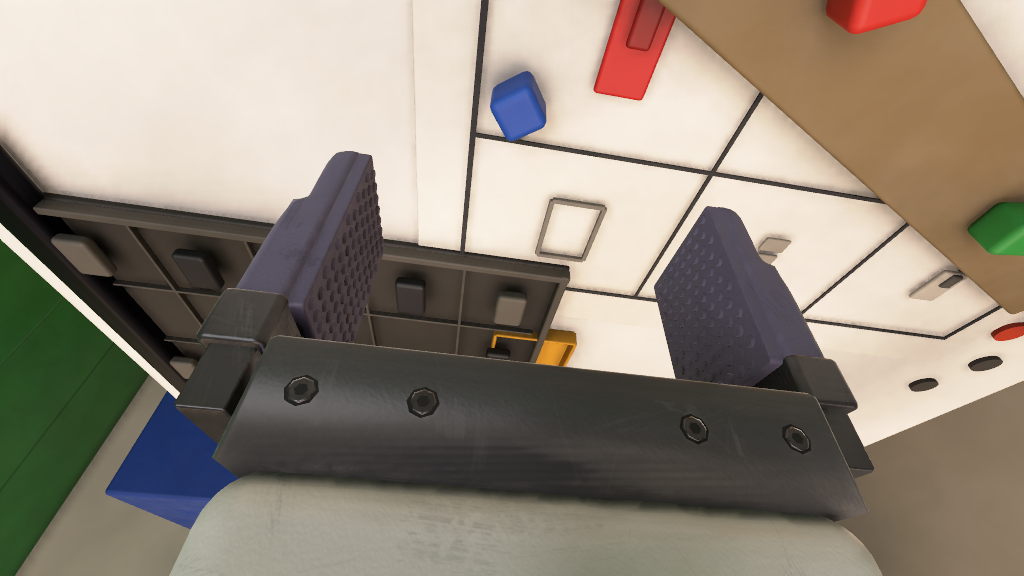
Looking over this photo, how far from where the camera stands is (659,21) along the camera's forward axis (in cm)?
21.8

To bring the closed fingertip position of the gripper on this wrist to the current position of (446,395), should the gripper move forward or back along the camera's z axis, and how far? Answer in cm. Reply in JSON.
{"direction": "back", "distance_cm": 6.7}

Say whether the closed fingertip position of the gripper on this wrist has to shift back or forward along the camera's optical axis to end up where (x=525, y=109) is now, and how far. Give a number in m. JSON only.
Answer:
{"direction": "forward", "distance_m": 0.110}

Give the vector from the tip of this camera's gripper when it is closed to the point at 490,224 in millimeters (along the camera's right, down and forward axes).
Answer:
(-25, -35, 216)

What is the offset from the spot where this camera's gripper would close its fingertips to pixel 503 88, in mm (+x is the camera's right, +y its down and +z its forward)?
(-12, -100, 114)

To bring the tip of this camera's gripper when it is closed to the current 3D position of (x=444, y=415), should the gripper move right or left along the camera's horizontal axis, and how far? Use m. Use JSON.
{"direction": "left", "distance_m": 0.017}

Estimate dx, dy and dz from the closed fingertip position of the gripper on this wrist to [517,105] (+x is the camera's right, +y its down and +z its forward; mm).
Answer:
(-3, -87, 108)

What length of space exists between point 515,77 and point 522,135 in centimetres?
3.3

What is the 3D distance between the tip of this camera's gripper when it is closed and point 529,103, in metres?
0.139

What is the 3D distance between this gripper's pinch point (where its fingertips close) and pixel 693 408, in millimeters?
76

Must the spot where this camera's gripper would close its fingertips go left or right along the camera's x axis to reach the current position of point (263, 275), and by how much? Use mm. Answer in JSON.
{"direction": "left", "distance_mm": 55}

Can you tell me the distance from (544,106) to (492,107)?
0.112 ft

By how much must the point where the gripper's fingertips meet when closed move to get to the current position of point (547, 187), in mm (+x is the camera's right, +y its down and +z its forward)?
(20, -58, 185)

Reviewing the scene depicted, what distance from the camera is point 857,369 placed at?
1.673ft

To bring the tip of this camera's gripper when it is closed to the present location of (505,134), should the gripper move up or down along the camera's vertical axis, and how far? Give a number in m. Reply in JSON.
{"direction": "up", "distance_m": 0.076}

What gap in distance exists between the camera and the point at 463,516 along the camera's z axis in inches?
2.09

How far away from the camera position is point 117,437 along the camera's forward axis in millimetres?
1720

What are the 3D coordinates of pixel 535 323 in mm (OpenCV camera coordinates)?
(25, 39, 447)

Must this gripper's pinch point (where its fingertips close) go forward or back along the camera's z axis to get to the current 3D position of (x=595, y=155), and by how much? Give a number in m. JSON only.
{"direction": "forward", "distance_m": 0.159}

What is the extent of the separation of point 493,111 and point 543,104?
0.033 metres
